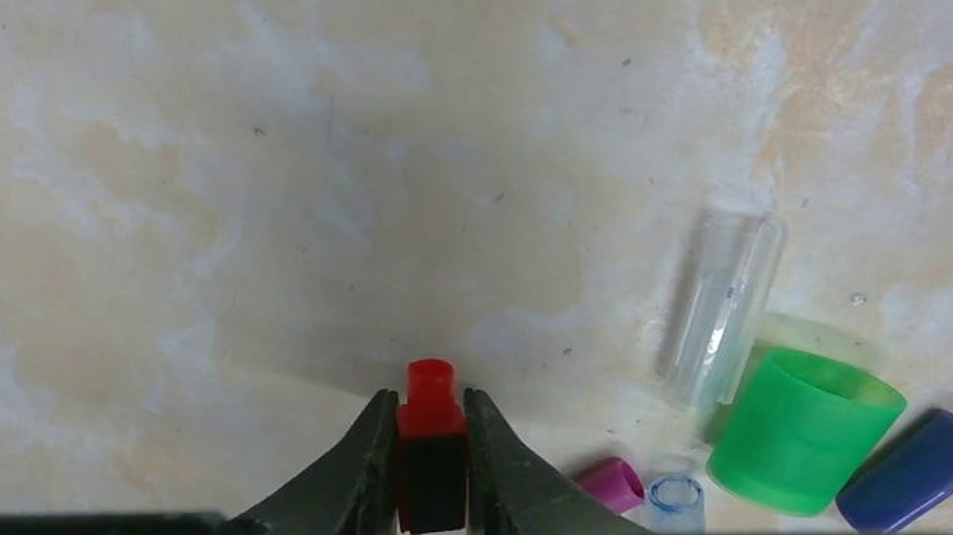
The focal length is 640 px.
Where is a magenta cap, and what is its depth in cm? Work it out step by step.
Position in the image: (611, 482)
Endpoints: (592, 464), (639, 504)
Apparent size = √((639 − 592)² + (504 − 464)²) = 62 px
Actual size ≈ 1.4 cm
Distance = focal length × actual size / apparent size = 640 × 1.4 / 62 = 14.5 cm
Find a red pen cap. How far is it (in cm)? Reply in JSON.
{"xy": [431, 382], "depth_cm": 13.8}
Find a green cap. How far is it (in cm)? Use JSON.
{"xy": [805, 428], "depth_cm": 12.3}
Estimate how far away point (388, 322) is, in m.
0.14
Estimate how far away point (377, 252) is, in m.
0.14
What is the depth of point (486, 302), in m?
0.14
